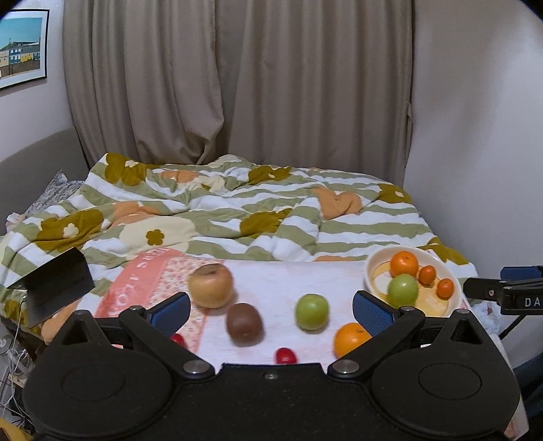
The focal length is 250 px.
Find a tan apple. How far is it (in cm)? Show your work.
Position in the image: (211, 285)
Edge pixels: (207, 264), (215, 309)
Size in pixels = √((215 - 207)² + (309 - 264)²) = 46 px
Real size ≈ 6.9 cm
Depth = focal length × real size / size in pixels = 250 × 6.9 / 46 = 37.5 cm
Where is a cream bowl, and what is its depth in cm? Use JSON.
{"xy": [451, 276], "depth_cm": 40.0}
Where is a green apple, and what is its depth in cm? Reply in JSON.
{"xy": [403, 290], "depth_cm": 36.3}
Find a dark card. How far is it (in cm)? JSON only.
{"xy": [58, 281], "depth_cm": 62.3}
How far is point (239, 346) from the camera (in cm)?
33.4
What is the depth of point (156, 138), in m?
1.318
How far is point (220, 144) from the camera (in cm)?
143.9
